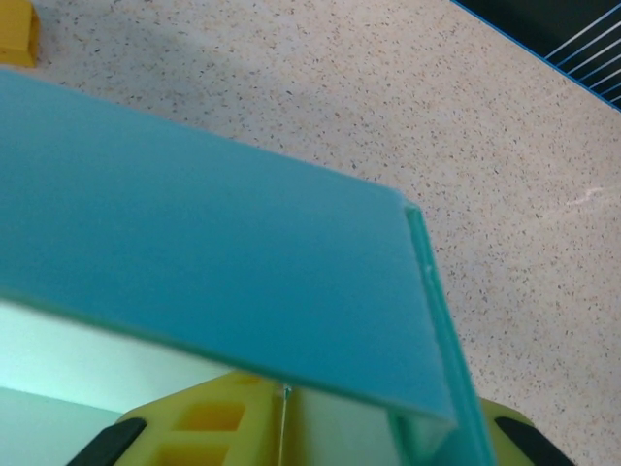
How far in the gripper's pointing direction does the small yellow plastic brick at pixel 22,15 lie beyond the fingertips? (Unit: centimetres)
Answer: Still 17.0 centimeters.
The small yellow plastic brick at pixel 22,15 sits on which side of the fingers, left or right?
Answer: Left.
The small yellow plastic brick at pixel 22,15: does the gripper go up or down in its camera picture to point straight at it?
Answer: In the picture, up.
